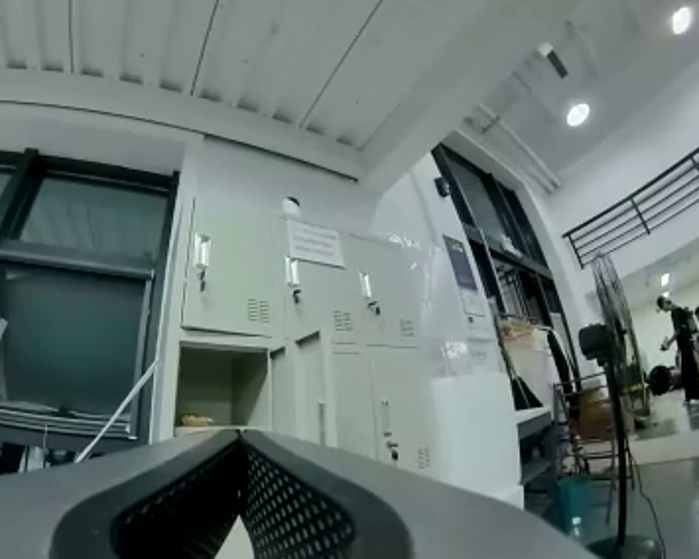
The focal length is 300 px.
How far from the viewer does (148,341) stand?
1.102 meters

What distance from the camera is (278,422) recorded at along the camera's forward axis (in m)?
0.655

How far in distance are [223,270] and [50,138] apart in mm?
1504

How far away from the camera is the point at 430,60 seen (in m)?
1.592

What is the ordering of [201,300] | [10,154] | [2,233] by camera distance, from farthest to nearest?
[10,154]
[2,233]
[201,300]

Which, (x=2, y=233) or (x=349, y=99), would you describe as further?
(x=349, y=99)

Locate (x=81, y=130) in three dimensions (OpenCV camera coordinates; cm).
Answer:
(-135.4, -85.8, 107.8)

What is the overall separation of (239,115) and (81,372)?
171.1cm

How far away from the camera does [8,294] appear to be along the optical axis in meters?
0.817

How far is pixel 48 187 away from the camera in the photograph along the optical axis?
1136 millimetres

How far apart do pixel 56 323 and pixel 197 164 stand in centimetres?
111.9

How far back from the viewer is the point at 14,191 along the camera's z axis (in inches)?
34.10

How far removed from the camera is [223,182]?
1.443 metres

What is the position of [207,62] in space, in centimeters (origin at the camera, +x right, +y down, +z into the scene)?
(-67.4, -120.9, 129.5)

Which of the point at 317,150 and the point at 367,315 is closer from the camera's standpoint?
the point at 367,315

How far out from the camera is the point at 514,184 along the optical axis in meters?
5.438

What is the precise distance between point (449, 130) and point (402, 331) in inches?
51.87

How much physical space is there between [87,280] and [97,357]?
0.403m

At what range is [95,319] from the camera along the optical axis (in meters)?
1.081

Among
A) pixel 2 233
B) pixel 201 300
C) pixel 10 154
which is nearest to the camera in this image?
pixel 201 300

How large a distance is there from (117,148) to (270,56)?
100.8 centimetres

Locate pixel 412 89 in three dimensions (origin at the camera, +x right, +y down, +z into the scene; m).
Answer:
(0.443, -1.153, 1.753)
